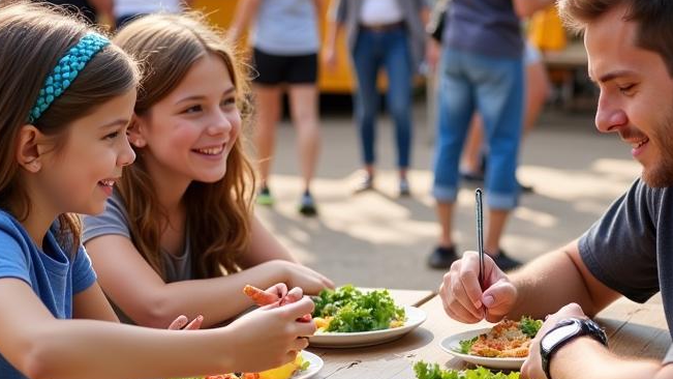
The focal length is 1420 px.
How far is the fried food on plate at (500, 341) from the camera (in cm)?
273.2
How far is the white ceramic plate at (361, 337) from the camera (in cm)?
291.4
